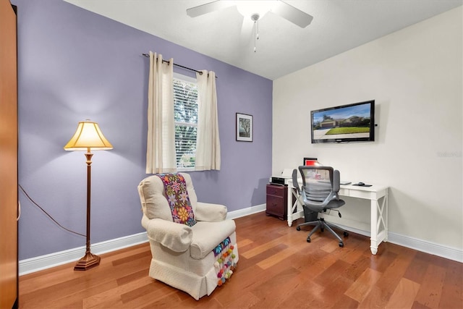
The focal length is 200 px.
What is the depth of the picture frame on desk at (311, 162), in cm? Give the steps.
Edges: (302, 161), (317, 161)
True size ≈ 24.6 cm
Size in the image = 317 − 302 = 15 px
Distance = focal length × true size ÷ size in the image = 200 × 24.6 ÷ 15 = 328.0 cm
